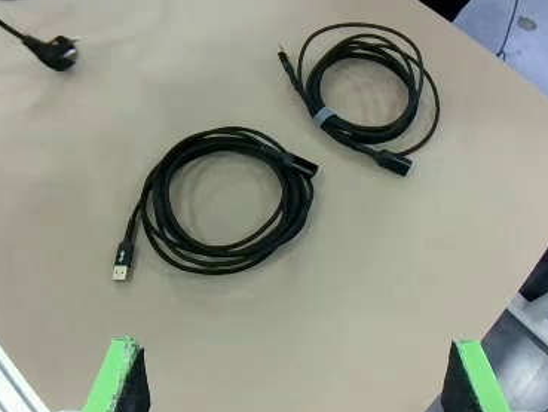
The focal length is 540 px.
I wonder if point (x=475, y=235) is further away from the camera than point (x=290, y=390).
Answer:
Yep.
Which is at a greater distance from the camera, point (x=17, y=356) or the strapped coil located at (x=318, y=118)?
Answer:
I'd go with the strapped coil located at (x=318, y=118).
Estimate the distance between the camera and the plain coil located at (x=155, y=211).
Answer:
I'd estimate 469 millimetres.
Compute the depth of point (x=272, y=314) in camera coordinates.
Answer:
Depth: 447 millimetres.
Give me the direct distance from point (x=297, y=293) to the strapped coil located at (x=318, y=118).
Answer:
Around 171 millimetres.
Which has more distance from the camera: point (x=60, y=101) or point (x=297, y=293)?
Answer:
Point (x=60, y=101), I'd say.
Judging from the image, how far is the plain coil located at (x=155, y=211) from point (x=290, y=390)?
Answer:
~193 millimetres
